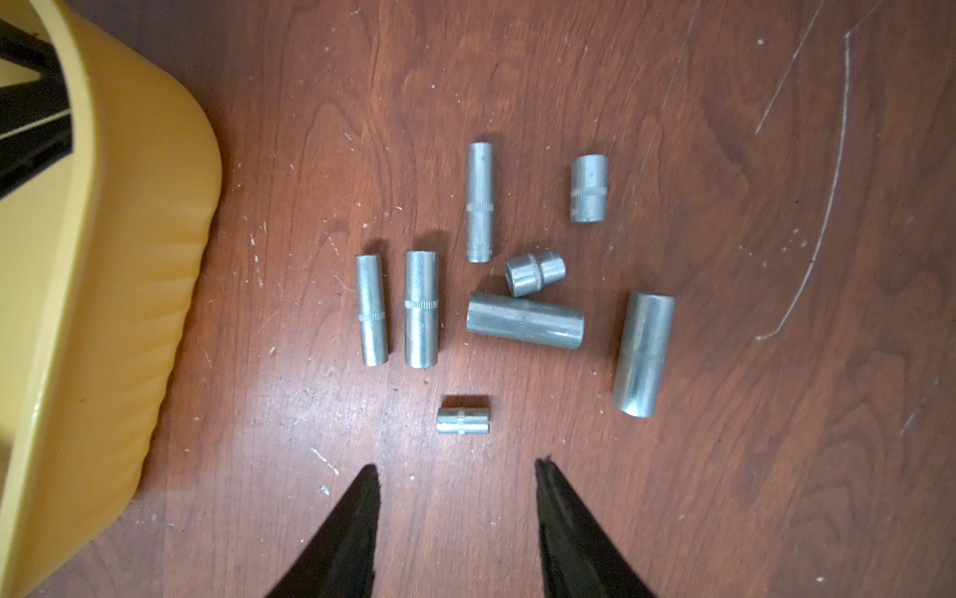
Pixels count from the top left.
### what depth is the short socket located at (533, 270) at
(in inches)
Approximately 5.3 in.

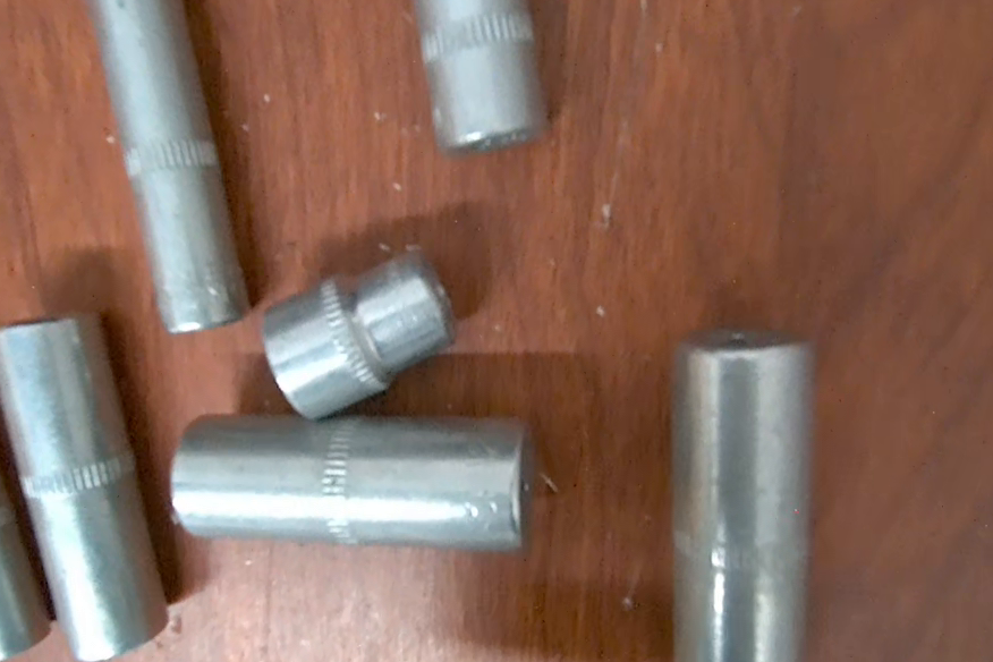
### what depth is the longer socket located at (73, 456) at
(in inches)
Approximately 4.2 in.

